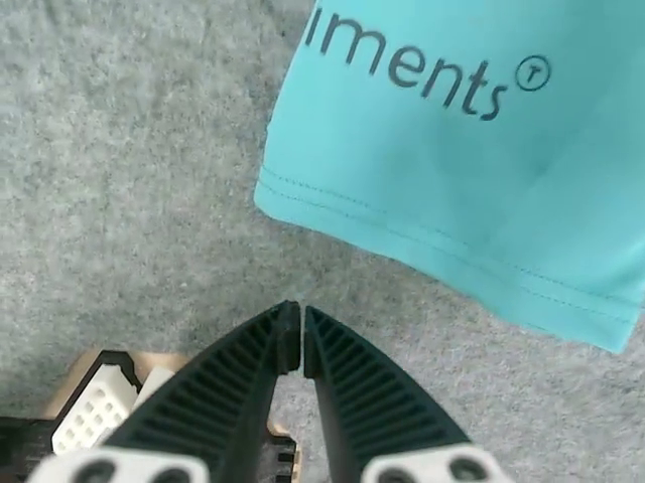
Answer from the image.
Compute the depth of the teal shirt at pixel x=474, y=151 in camera coordinates. -> 163 millimetres
What's the as-the-crow-flies distance from the tan mount at pixel x=73, y=384 to the spot at pixel x=605, y=465? -> 331 millimetres
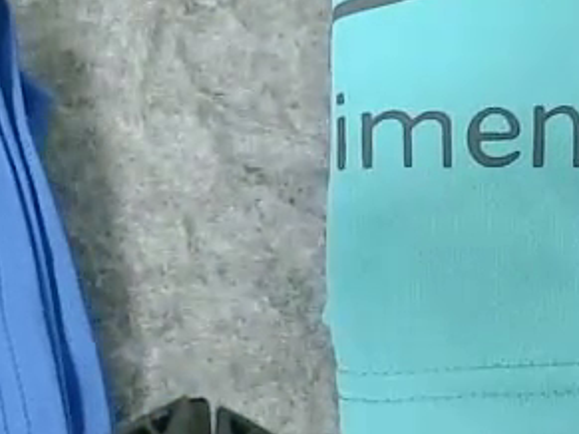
Compute the depth of the spot at pixel x=486, y=210 in camera coordinates. -> 197 millimetres
What's the as-the-crow-flies distance from the spot at pixel x=486, y=210 to the spot at pixel x=26, y=371? -> 124 millimetres
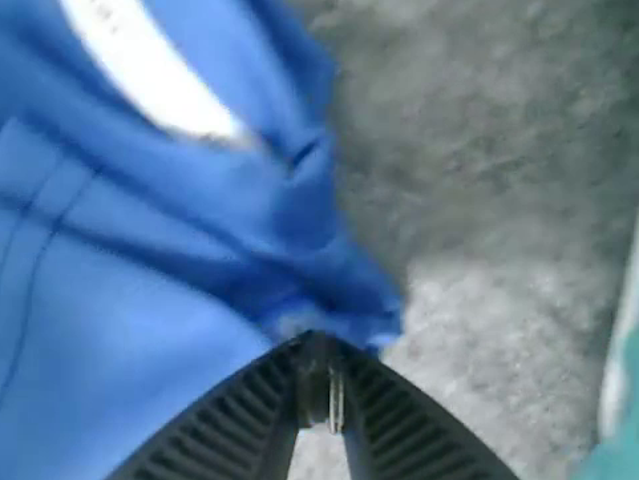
Compute the depth of the white strip at pixel x=130, y=52 in camera coordinates. -> 114 millimetres
What's the as-the-crow-flies distance from the spot at pixel x=274, y=427 to the white strip at pixel x=130, y=52? -> 72 millimetres
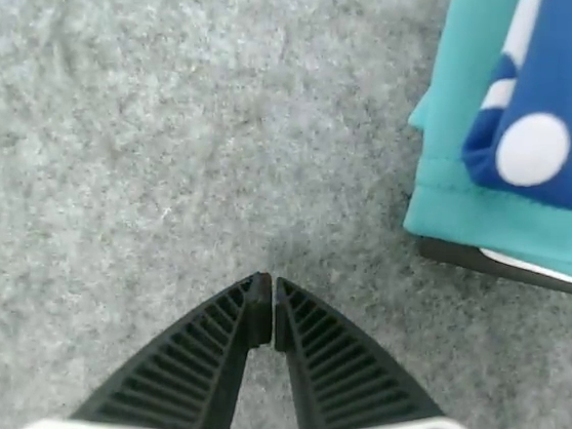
Compute the depth of the teal shirt at pixel x=468, y=205 in camera coordinates. -> 90 millimetres
What's the as-the-crow-flies distance from the teal shirt at pixel x=468, y=205 to the spot at pixel x=118, y=388? -> 75 millimetres
